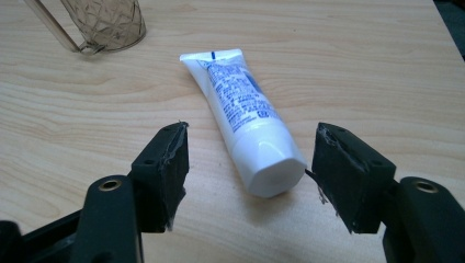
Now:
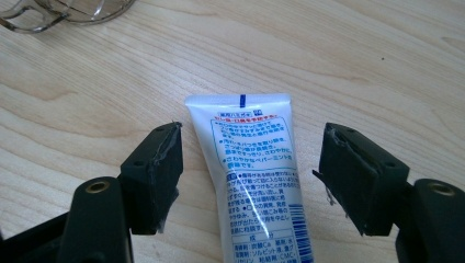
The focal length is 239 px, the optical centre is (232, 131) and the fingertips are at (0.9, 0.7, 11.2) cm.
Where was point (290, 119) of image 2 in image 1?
[244, 62]
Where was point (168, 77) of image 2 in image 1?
[169, 61]
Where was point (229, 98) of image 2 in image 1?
[205, 54]
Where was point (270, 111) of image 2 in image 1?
[230, 56]
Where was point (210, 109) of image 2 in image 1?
[195, 58]
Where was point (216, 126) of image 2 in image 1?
[204, 71]
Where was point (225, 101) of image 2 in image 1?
[203, 56]
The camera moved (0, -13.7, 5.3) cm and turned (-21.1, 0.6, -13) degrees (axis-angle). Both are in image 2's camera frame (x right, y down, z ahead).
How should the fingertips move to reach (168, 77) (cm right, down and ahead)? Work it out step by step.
Match in image 1: (169, 61)
Lens distortion: small
With the camera's turn undone = (169, 61) rotated by (21.1, -0.6, 13) degrees = (185, -69)
Shift in y = -69 − 77 = -146 px
Pixels from centre = -69 − 131 = -200 px
Depth = (focal length × move down − pixels from centre × move ahead) ÷ shift = (239 × (-13.7) − (-200) × 5.3) ÷ (-146) = (-3274.3 − (-1060)) ÷ (-146) = -2214.3 ÷ (-146) = 15.2 cm
Right of the camera = (x − centre x) × depth ÷ focal length = (168 − 232) × 15.2 ÷ 239 = -4.1 cm
Down from the camera = (y − centre y) × depth ÷ focal length = (77 − 131) × 15.2 ÷ 239 = -3.4 cm
From the fingertips = (right, down, depth) − fingertips = (-4.1, -3.4, 15.2) − (0.9, 0.7, 11.2) = (-5.0, -4.1, 4.0) cm
Is that point where the fingertips would close? no
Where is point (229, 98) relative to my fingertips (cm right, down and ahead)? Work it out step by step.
Match in image 1: (205, 54)
Lens distortion: small
With the camera's turn undone = (205, 54) rotated by (21.1, -0.6, 13) degrees = (230, -68)
Shift in y = -68 − 98 = -166 px
Pixels from centre = -68 − 131 = -199 px
Depth = (focal length × move down − pixels from centre × move ahead) ÷ shift = (239 × (-13.7) − (-199) × 5.3) ÷ (-166) = (-3274.3 − (-1054.7)) ÷ (-166) = -2219.6 ÷ (-166) = 13.4 cm
Right of the camera = (x − centre x) × depth ÷ focal length = (229 − 232) × 13.4 ÷ 239 = -0.2 cm
Down from the camera = (y − centre y) × depth ÷ focal length = (98 − 131) × 13.4 ÷ 239 = -1.9 cm
From the fingertips = (right, down, depth) − fingertips = (-0.2, -1.9, 13.4) − (0.9, 0.7, 11.2) = (-1.1, -2.6, 2.2) cm
Is that point where the fingertips would close? no
